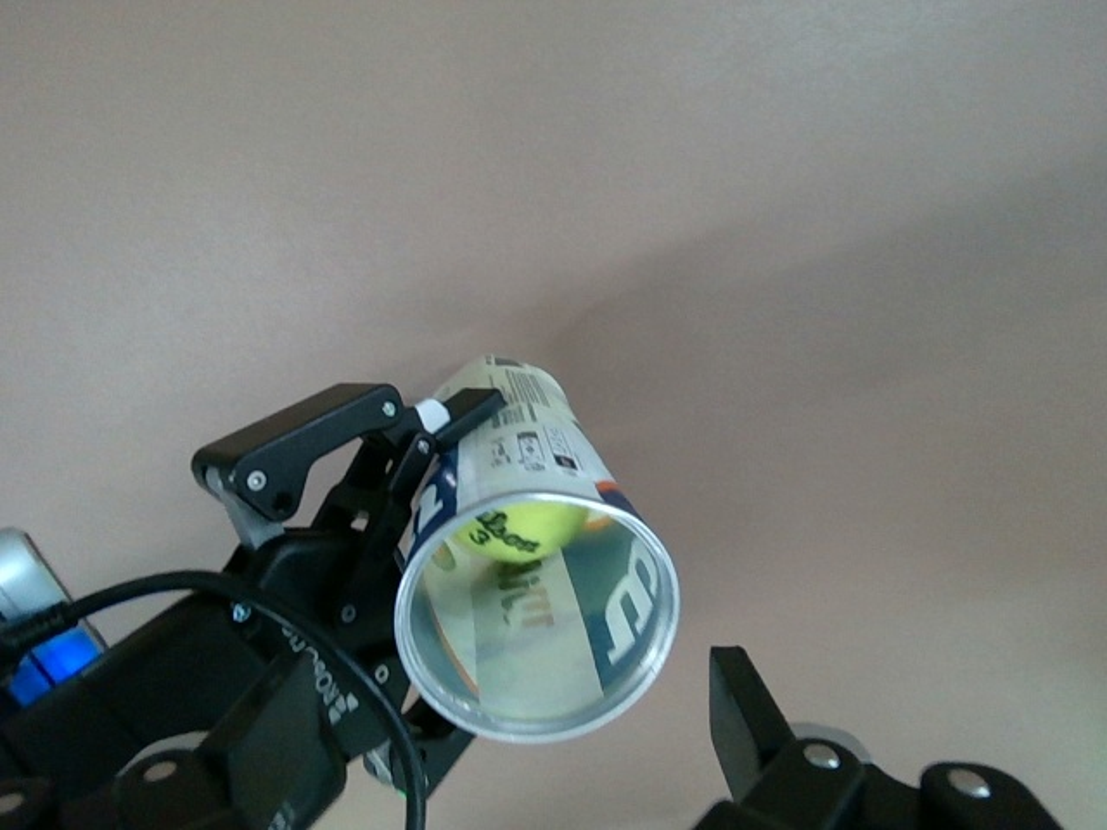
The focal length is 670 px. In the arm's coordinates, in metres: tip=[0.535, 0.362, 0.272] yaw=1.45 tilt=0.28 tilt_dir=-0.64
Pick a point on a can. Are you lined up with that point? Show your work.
Can: pixel (528, 652)
Spot straight below the gripper: (549, 530)
Error right in the picture ≈ -0.002 m
Error up in the picture ≈ -0.019 m
Picture right, in the arm's axes = (cos(yaw), sin(yaw)) = (cos(1.45), sin(1.45)) = (0.121, 0.993)
Picture up, in the arm's axes = (-sin(yaw), cos(yaw)) = (-0.993, 0.121)
Move = error right × picture right + error up × picture up = -0.002 × (0.121, 0.993) + (-0.019) × (-0.993, 0.121) = (0.019, -0.004) m
Goal = tip + move = (0.535, 0.362) + (0.019, -0.004) = (0.554, 0.358) m
Length of the move = √(0.019² + (-0.004)²) = 0.019 m
Lined up (within 0.02 m)? 0.019 < 0.02, so yes
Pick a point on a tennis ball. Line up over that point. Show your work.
Tennis ball: pixel (524, 531)
Spot straight below the gripper: (549, 530)
Error right in the picture ≈ -0.008 m
Error up in the picture ≈ -0.001 m
Picture right, in the arm's axes = (cos(yaw), sin(yaw)) = (cos(1.45), sin(1.45)) = (0.121, 0.993)
Picture up, in the arm's axes = (-sin(yaw), cos(yaw)) = (-0.993, 0.121)
Move = error right × picture right + error up × picture up = -0.008 × (0.121, 0.993) + (-0.001) × (-0.993, 0.121) = (0.000, -0.008) m
Goal = tip + move = (0.535, 0.362) + (0.000, -0.008) = (0.535, 0.354) m
Length of the move = √(0.000² + (-0.008)²) = 0.008 m
Lined up before moving (within 0.02 m)? 0.008 < 0.02, so yes
